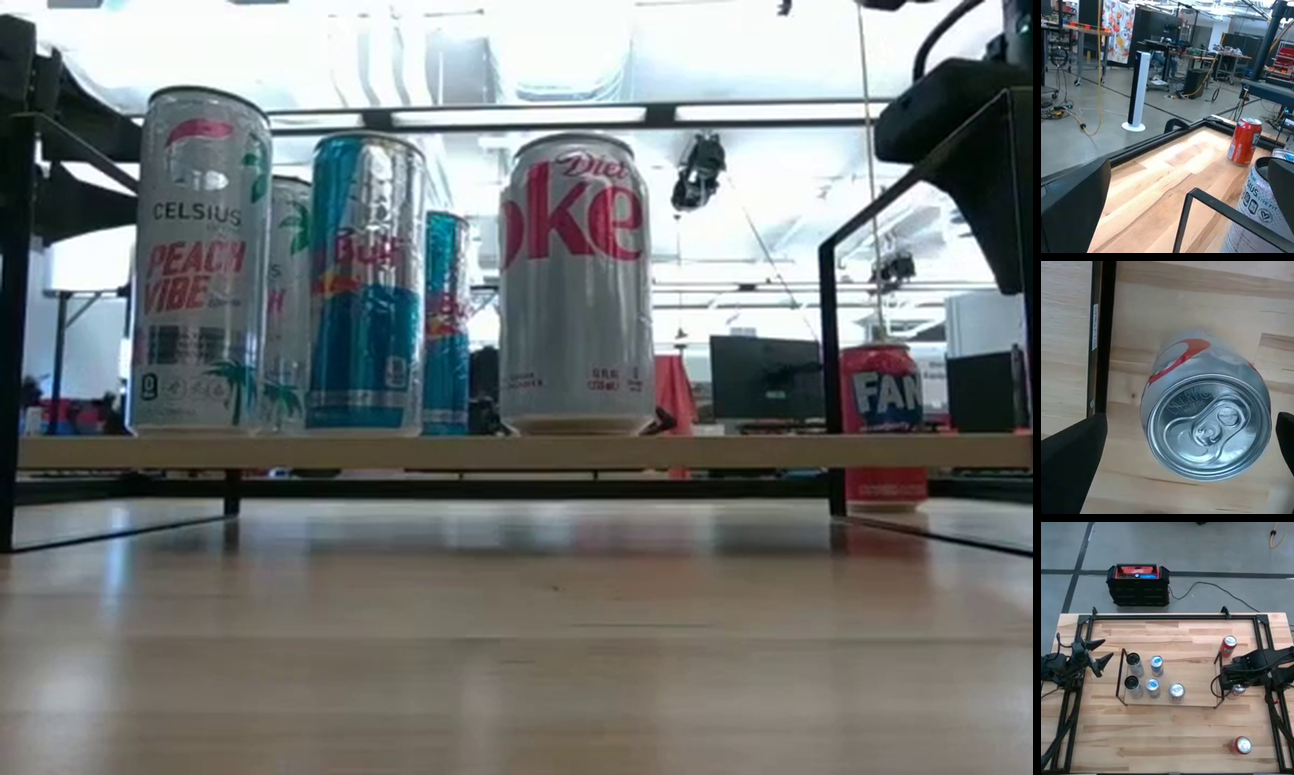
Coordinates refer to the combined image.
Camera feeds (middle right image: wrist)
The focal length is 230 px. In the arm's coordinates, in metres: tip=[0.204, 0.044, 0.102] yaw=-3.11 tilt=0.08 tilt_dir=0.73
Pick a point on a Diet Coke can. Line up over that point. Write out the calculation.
Diet Coke can: at (1207, 429)
Going straight down, the gripper lands at: (1196, 422)
Error right in the image ≈ 0.006 m
Error up in the image ≈ -0.005 m
Image right, in the arm's axes = (cos(yaw), sin(yaw)) = (cos(-3.11), sin(-3.11)) = (-1.000, -0.032)
Image up, in the arm's axes = (-sin(yaw), cos(yaw)) = (0.032, -1.000)
Move = error right * image right + error up * image up = 0.006 * (-1.000, -0.032) + (-0.005) * (0.032, -1.000) = (-0.006, 0.005) m
New position = tip + move = (0.204, 0.044) + (-0.006, 0.005) = (0.198, 0.049) m
Length of the move = sqrt((-0.006)^2 + 0.005^2) = 0.008 m
Lined up to begin with (within 0.02 m)? 0.008 < 0.02, so yes
